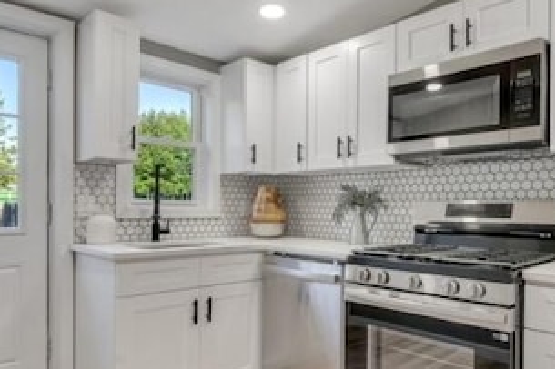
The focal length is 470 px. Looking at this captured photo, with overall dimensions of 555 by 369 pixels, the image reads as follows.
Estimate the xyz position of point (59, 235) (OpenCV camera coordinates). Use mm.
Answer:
(-1215, 301, 2867)

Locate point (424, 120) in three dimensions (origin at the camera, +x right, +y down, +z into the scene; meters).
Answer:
(0.76, -0.32, 2.34)

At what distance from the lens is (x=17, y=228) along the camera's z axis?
2837 mm

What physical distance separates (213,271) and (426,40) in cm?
169

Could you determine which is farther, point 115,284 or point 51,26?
point 51,26

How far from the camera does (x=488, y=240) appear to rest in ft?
7.52

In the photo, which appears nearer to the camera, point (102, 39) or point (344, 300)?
point (344, 300)

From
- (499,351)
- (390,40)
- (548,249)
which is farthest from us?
(390,40)

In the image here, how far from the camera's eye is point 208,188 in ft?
11.7

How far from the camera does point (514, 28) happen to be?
2.04 metres

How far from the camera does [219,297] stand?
2.72 m

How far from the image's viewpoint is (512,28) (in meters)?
2.04

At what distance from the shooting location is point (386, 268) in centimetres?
206

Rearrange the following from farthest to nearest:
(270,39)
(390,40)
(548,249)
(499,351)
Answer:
1. (270,39)
2. (390,40)
3. (548,249)
4. (499,351)

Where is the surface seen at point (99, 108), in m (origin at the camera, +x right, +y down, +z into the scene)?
(-0.94, -0.41, 2.75)

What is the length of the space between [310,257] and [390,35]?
1.29 metres

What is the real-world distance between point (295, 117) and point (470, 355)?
1941 millimetres

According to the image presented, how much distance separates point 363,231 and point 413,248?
634 mm

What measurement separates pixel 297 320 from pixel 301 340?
0.11 metres

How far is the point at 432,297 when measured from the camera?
186 cm

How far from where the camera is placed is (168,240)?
3.26m

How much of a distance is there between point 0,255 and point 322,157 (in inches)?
73.9

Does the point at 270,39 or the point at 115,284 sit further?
the point at 270,39
